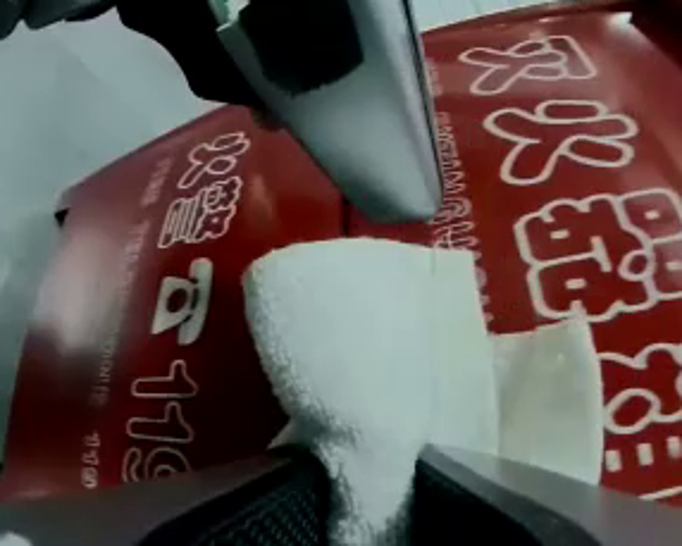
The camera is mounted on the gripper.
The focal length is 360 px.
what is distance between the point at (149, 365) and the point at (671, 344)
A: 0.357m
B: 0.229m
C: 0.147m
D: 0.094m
B

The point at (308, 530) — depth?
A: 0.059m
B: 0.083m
B

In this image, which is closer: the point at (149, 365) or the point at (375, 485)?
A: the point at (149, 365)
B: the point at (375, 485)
B

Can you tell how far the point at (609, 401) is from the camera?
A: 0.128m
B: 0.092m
B

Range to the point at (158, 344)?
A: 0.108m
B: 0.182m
B

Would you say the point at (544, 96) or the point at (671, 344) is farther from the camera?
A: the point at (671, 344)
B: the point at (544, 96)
B

